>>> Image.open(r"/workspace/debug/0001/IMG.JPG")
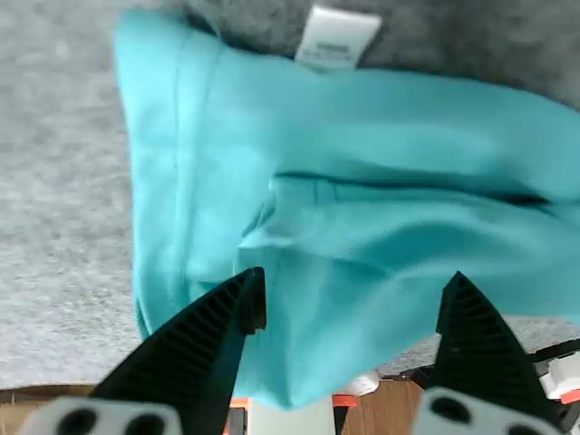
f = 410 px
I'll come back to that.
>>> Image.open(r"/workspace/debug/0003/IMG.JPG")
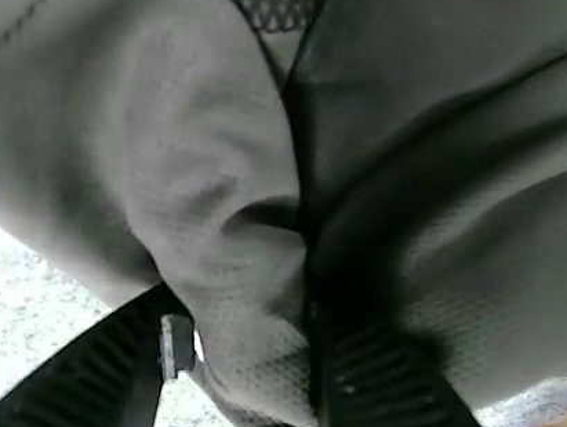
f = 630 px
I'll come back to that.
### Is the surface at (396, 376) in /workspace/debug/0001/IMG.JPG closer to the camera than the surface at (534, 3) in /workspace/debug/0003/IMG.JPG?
no

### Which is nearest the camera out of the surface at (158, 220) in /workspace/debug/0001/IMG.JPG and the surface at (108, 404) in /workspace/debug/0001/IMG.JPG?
surface at (108, 404) in /workspace/debug/0001/IMG.JPG

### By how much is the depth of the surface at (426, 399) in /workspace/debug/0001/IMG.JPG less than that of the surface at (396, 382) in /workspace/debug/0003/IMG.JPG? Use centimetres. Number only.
2.4

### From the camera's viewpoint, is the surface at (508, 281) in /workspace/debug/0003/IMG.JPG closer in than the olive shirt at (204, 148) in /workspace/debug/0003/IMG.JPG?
no

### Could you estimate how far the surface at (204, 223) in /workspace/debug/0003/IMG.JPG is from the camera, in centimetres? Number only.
10.4

